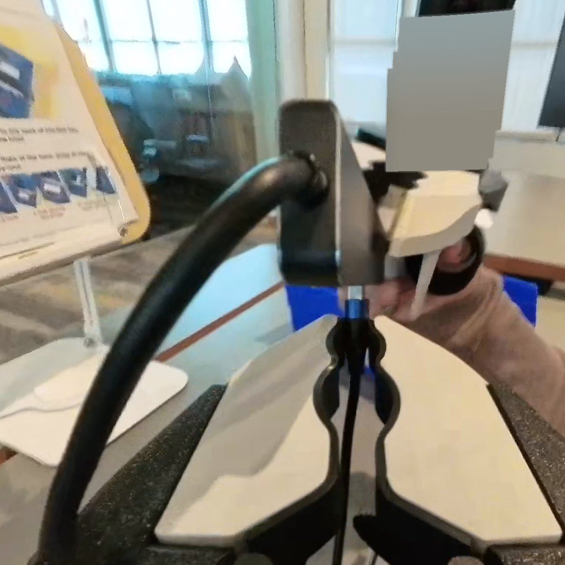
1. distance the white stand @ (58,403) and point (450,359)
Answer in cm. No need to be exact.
approx. 49 centimeters
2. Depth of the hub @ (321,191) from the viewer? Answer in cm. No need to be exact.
approx. 8 centimeters
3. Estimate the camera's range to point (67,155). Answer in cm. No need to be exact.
approx. 50 centimeters
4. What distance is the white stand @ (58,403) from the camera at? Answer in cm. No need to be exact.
approx. 48 centimeters
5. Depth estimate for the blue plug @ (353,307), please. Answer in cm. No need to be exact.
approx. 12 centimeters
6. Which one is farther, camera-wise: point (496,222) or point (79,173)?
point (496,222)
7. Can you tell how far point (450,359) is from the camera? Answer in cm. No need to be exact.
approx. 9 centimeters
